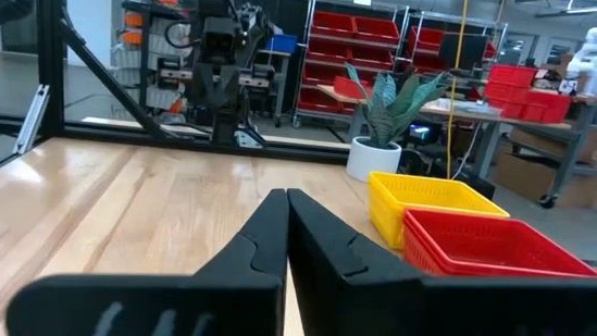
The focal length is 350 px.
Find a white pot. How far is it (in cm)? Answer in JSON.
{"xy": [369, 158], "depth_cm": 68.4}
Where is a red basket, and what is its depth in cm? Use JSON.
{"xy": [458, 244], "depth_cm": 43.0}
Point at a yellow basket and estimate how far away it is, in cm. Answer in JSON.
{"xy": [436, 194], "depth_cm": 54.0}
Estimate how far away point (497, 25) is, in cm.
441.4
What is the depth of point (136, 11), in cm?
250.3
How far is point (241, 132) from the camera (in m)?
0.81
